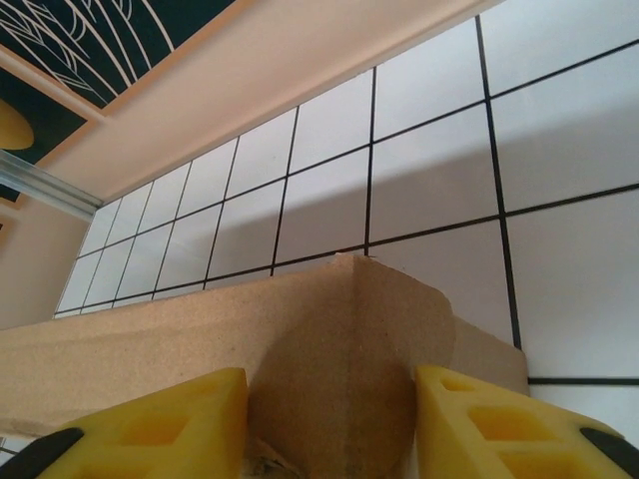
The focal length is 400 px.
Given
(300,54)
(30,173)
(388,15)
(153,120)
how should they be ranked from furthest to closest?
(30,173) → (153,120) → (300,54) → (388,15)

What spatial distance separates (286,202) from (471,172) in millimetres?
181

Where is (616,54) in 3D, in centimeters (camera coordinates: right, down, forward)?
(18.6, -11.8, 24.4)

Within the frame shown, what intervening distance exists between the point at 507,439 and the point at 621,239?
0.18 meters

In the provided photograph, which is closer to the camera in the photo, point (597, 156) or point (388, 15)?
point (597, 156)

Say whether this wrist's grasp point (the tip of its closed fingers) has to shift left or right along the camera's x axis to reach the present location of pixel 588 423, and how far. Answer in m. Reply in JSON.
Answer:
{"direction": "right", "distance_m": 0.042}

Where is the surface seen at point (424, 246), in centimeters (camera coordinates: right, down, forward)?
(7.3, 0.2, 27.4)

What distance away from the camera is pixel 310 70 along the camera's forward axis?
448 mm

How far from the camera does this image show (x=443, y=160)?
29.3 centimetres

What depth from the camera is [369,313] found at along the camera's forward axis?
3.44 inches

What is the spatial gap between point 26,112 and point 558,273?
697 mm

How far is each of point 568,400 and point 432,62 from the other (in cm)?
28.1

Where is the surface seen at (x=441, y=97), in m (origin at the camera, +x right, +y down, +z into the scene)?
(0.100, -0.119, 0.320)

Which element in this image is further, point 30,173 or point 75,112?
point 30,173

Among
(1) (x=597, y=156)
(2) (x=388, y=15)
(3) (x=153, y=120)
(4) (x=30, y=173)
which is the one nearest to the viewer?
(1) (x=597, y=156)

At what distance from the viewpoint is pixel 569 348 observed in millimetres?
198

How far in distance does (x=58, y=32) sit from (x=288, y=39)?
265 mm

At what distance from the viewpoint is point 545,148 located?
0.814 ft

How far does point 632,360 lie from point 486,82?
213 mm

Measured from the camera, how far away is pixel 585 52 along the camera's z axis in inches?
10.15

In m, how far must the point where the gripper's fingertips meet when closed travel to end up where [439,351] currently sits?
0.04

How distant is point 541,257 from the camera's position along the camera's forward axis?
8.80 inches

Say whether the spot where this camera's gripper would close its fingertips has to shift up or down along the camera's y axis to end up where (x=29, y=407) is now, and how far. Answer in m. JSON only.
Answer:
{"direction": "down", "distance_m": 0.033}

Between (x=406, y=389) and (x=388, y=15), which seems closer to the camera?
(x=406, y=389)

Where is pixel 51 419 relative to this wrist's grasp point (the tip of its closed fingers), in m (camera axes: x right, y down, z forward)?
(-0.104, 0.032, 0.055)

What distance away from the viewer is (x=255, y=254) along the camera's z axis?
386mm

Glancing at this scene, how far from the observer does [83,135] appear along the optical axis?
1.976 ft
